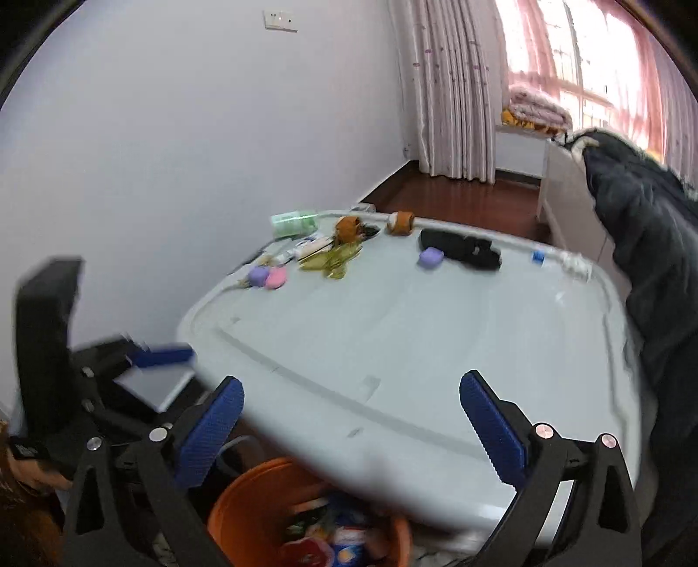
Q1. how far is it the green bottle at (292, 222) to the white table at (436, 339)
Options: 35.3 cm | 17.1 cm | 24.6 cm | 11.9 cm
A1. 35.3 cm

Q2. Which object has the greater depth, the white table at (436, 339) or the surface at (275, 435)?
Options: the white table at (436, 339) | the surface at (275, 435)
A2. the white table at (436, 339)

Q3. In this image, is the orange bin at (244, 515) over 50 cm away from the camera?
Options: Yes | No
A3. No

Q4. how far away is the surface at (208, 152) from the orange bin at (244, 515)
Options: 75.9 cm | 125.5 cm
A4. 75.9 cm

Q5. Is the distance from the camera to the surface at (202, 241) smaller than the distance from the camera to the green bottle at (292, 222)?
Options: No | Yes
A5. No

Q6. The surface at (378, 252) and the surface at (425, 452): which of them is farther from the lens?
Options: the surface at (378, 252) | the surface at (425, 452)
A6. the surface at (378, 252)

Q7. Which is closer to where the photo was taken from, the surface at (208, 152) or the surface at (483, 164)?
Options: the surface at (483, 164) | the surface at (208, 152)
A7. the surface at (208, 152)

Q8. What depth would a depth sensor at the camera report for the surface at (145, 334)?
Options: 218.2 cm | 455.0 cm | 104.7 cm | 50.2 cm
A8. 50.2 cm

